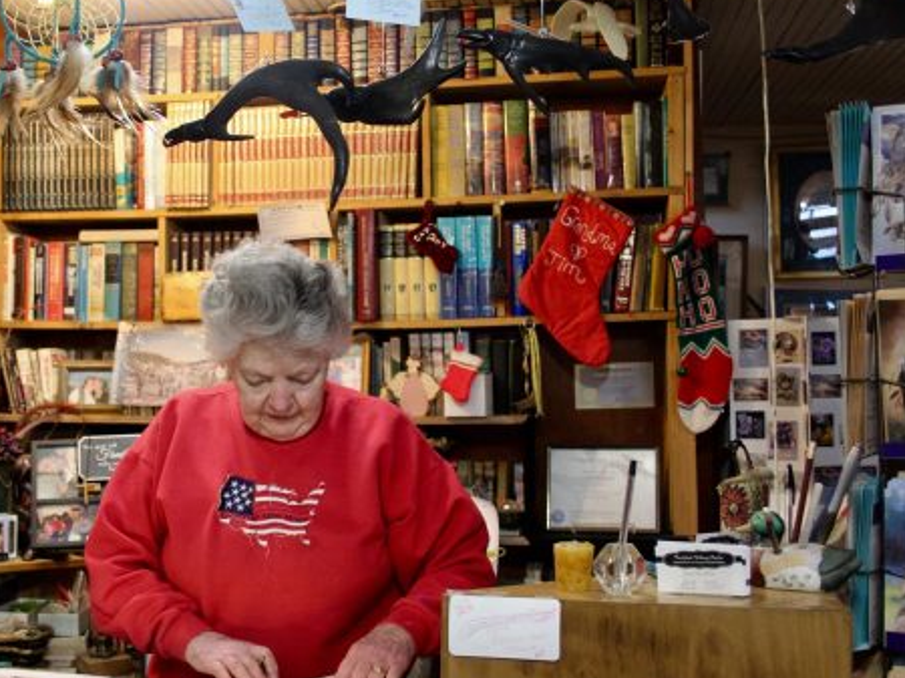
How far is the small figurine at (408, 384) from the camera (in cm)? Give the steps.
Edge pixels: (387, 379), (428, 413)
Real size ≈ 19.5 cm
Size in pixels = √((428 − 387)² + (413 − 379)²) = 53 px
Focal length ≈ 1040 px
Distance = focal length × real size / size in pixels = 1040 × 19.5 / 53 = 382.6 cm
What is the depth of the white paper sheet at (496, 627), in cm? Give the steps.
Edge pixels: (446, 624), (560, 630)
Real size ≈ 13.0 cm
Size in pixels = √((560 − 446)² + (630 − 624)²) = 114 px
Distance = focal length × real size / size in pixels = 1040 × 13.0 / 114 = 118.6 cm
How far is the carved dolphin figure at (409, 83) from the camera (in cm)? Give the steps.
Edge pixels: (329, 103), (447, 27)
Real size ≈ 34.3 cm
Size in pixels = √((447 − 329)² + (103 − 27)²) = 140 px
Distance = focal length × real size / size in pixels = 1040 × 34.3 / 140 = 254.8 cm
